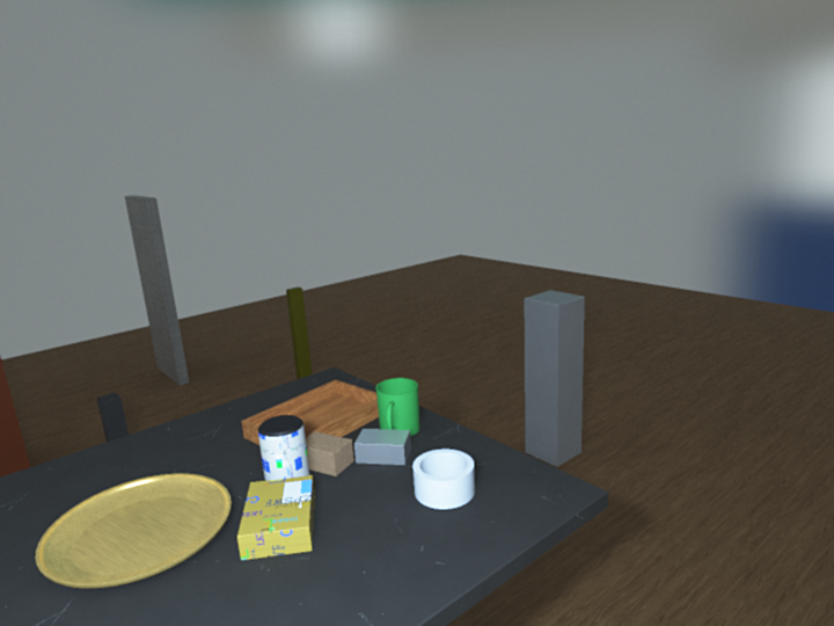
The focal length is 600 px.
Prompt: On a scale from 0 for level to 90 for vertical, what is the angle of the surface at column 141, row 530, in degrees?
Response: About 0 degrees

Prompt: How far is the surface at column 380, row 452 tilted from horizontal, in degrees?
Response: About 90 degrees

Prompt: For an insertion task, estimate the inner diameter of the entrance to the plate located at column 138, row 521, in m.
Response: About 0.259 meters

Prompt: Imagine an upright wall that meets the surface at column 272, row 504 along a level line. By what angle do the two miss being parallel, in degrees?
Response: About 90 degrees

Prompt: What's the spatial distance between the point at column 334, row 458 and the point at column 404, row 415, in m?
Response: About 0.174 meters

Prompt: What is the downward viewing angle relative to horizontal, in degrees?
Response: About 16 degrees

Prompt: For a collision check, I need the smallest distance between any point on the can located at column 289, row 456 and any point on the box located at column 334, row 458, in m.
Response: About 0.009 meters

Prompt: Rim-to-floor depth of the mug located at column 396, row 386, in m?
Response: About 0.087 meters

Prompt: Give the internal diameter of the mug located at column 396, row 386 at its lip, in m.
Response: About 0.075 meters

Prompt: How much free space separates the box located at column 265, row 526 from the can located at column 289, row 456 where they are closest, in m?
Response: About 0.016 meters

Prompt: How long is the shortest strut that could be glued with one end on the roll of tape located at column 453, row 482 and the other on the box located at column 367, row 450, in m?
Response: About 0.059 meters

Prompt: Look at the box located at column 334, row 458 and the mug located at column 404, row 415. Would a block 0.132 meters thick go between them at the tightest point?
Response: No

